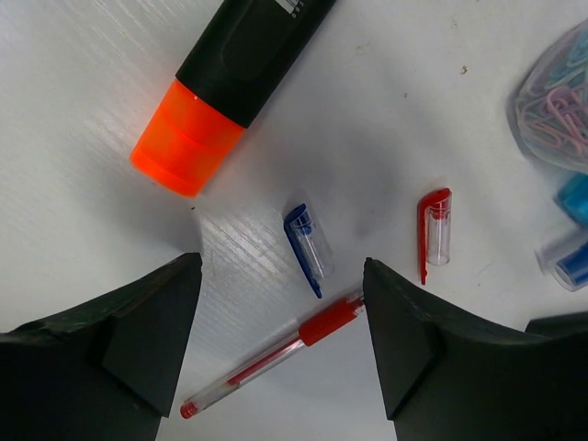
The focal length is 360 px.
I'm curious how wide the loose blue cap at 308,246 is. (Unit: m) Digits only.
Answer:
0.014
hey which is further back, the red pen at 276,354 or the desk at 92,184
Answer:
red pen
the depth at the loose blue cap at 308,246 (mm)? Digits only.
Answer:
159
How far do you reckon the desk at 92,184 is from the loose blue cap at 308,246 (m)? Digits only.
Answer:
0.089
